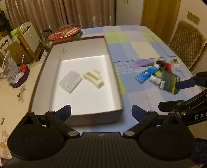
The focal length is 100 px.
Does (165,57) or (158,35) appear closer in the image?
(165,57)

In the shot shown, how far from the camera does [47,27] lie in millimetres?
1239

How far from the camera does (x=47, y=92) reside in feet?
1.047

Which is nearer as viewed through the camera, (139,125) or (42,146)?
(42,146)

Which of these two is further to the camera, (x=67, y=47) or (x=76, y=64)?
(x=76, y=64)

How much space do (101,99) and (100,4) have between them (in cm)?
153.1

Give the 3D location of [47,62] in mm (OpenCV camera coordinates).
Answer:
(-211, -80, 332)

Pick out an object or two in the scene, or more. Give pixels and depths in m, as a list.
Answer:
- sorting box (72, 42): 0.400 m

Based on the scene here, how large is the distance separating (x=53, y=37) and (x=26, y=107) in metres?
0.595

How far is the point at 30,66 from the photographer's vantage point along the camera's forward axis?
87.9 cm

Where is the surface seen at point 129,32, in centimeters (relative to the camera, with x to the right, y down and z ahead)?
(21.0, -37.9, 64.2)

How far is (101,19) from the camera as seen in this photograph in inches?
54.44

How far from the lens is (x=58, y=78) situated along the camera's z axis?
0.404 meters

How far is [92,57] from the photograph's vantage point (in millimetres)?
474

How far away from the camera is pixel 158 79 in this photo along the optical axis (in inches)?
13.69

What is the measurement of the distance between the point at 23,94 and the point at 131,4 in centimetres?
142.6

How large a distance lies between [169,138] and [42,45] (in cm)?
151.1

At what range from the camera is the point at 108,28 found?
0.686m
